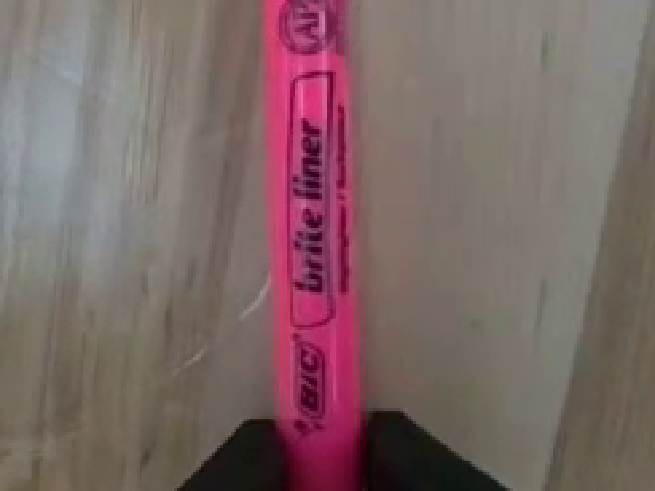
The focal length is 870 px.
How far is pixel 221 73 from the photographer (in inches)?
3.87

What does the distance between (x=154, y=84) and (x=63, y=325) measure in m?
0.030

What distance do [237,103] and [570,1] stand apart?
0.122 ft

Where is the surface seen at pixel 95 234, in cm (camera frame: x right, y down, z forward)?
(-2.7, -0.1, 10.0)

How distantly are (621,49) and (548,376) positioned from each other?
3.6cm

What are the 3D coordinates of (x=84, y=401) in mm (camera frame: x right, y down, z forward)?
(-30, 19, 102)

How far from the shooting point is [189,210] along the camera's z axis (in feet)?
0.327

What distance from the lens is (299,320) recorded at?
0.313ft

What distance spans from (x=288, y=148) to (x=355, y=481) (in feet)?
0.124

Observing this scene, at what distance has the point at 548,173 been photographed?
9.8 centimetres

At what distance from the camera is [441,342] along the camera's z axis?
10.0 centimetres

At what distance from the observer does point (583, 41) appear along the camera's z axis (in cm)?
9.7

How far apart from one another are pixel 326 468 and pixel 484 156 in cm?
3.8

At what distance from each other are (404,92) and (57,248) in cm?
4.4

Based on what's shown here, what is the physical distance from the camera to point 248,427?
0.323 feet

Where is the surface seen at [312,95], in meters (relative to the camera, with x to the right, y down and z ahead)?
(-0.002, -0.016, 0.094)

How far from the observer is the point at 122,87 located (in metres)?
0.099

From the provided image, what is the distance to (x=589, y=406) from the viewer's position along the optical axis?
101mm
